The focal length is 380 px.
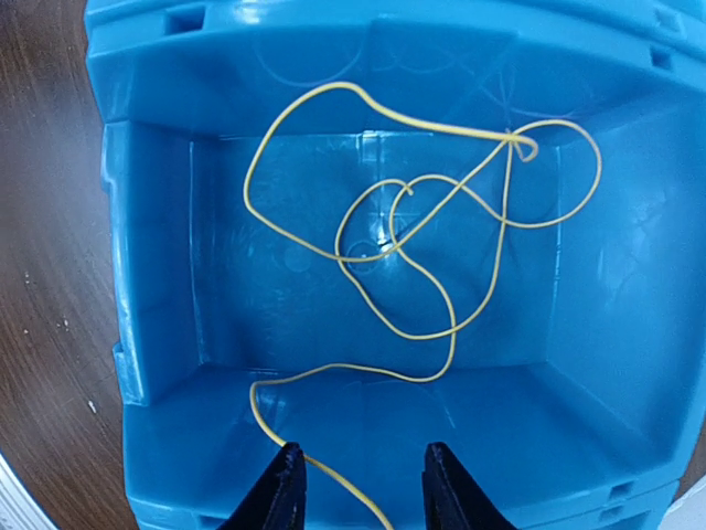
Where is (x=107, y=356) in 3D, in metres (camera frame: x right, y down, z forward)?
(-0.161, 0.060, 0.199)

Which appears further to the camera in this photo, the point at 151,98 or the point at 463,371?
the point at 463,371

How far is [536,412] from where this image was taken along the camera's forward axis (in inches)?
5.75

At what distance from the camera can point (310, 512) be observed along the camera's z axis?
94 millimetres

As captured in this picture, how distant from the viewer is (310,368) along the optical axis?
0.645 ft

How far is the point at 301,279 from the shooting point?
0.627ft

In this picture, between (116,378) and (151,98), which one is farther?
(116,378)

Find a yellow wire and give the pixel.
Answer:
(452, 331)

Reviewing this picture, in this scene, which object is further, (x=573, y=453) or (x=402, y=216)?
(x=402, y=216)

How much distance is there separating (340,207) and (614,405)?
0.528 ft

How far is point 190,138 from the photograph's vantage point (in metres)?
0.174

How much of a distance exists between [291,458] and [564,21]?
131 millimetres

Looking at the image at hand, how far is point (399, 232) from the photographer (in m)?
0.189

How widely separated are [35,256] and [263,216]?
173mm

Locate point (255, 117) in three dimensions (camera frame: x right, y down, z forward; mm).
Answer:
(-45, -63, 150)

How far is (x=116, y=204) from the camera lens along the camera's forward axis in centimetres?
13.3

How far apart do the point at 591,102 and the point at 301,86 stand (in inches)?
4.16

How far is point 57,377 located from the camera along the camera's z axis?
20.1 cm
